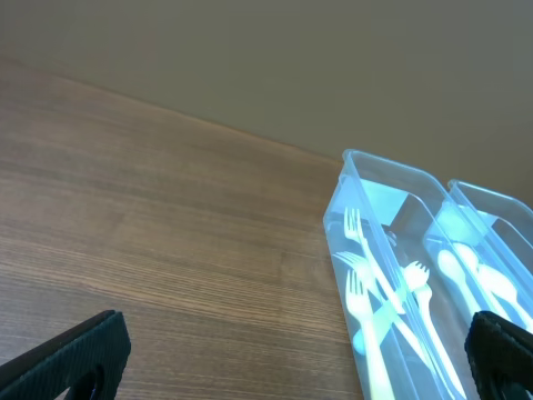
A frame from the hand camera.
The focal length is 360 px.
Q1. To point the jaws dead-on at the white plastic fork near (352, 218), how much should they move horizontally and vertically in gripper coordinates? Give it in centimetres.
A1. right: 5.3 and down: 10.5

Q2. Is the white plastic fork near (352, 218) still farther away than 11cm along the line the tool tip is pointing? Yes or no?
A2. yes

